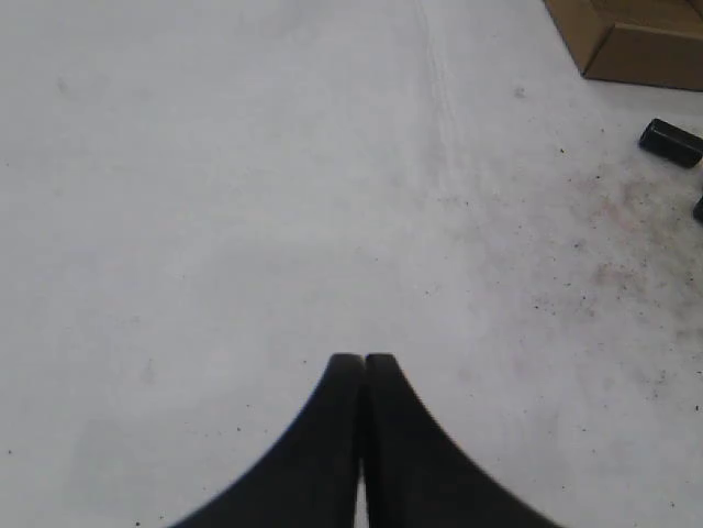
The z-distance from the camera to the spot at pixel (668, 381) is 22.9 cm.
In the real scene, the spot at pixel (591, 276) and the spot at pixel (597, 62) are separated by 18.0 cm, point to point.
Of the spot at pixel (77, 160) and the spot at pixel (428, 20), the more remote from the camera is the spot at pixel (428, 20).
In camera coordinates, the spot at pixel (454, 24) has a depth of 39.3 cm.
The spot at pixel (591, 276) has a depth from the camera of 25.9 cm.
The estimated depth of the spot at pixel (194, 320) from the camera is 21.0 cm.
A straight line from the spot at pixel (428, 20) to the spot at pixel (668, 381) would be 28.1 cm long.
